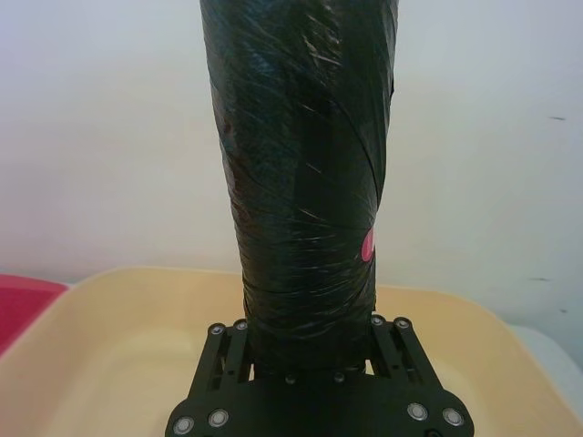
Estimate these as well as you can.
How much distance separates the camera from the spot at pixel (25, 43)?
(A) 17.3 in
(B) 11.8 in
B
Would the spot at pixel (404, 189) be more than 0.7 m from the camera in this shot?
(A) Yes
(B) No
B
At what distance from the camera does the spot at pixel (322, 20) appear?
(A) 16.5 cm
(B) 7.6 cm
B
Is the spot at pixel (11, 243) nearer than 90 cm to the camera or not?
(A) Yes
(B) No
A
